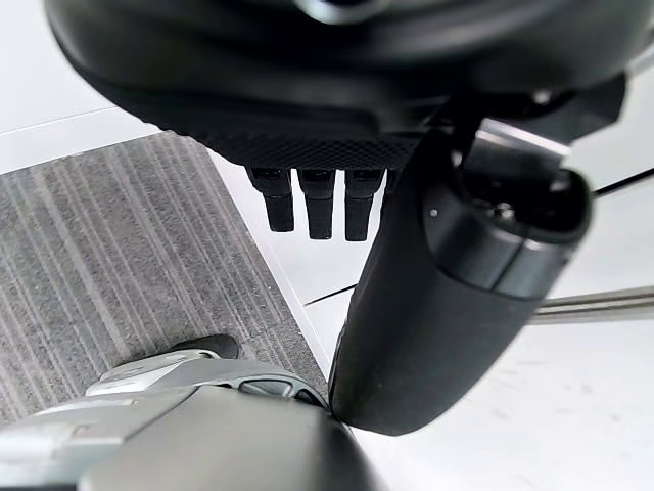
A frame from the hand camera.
is the spot at x=241, y=199 more distant from the lens than the spot at x=471, y=377
Answer yes or no. Answer: yes
In terms of distance to the camera, which is greater: the spot at x=618, y=450 or the spot at x=239, y=332? Answer: the spot at x=239, y=332
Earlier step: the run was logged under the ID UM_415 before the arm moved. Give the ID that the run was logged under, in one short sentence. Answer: The run was logged under the ID UM_415.
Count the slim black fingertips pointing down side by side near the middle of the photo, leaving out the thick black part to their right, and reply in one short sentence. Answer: There are three slim black fingertips.
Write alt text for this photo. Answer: A close-up view from a robot's wrist shows a black robotic hand above a grey striped carpet and white surfaces.
If you stretched a string from the spot at x=229, y=460 straight to the floor at x=103, y=257, how long would it be? [centimeters] Answer: 61.5 cm
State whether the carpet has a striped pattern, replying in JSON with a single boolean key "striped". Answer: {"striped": true}
At what distance from the camera does the floor at x=103, y=257 appear? [centimeters] Answer: 54.4 cm
